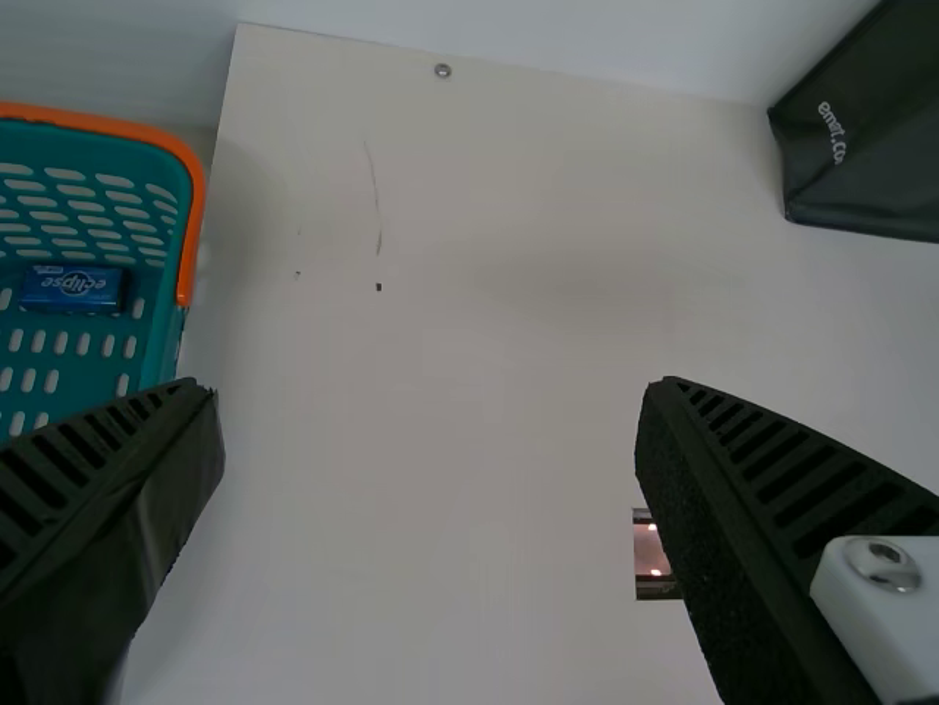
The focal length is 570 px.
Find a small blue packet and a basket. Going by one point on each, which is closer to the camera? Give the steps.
Small blue packet: at (53, 287), depth ≈ 49.1 cm
Basket: at (99, 191), depth ≈ 41.7 cm
Comparison: 41.7 < 49.1
Answer: basket
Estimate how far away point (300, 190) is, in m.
0.43
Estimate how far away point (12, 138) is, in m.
0.37
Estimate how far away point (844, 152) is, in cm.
45.9
